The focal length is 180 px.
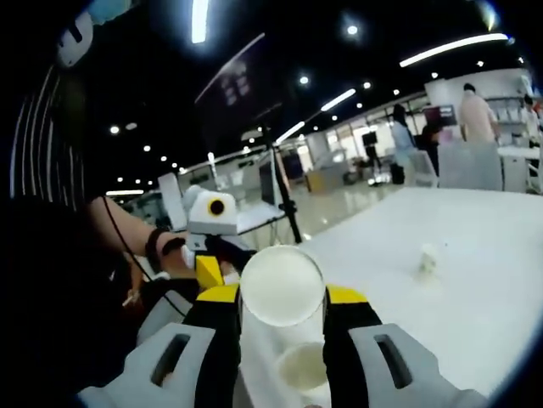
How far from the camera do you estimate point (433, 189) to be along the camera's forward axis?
0.785 metres

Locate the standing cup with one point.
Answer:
[303,367]

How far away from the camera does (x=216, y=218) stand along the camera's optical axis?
0.251 meters

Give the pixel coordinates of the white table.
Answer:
[461,318]

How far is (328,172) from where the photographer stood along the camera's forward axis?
491.8 cm

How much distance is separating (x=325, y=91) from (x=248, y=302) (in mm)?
4700

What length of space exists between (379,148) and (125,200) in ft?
26.792

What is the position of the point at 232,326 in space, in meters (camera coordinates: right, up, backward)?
(-0.020, -0.050, -0.062)

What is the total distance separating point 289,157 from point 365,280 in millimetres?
5126

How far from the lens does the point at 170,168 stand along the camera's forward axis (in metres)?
5.112

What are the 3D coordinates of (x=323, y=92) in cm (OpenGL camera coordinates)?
(105.2, 279.7, -367.7)

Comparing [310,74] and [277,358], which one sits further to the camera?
[310,74]

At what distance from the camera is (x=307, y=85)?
329.8 cm

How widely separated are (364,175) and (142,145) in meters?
5.902

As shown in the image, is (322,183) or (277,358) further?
(322,183)

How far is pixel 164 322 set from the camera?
0.730 feet

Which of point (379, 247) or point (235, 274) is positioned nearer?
point (379, 247)

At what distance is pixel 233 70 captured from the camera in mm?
585

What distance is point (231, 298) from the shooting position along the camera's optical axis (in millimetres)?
84
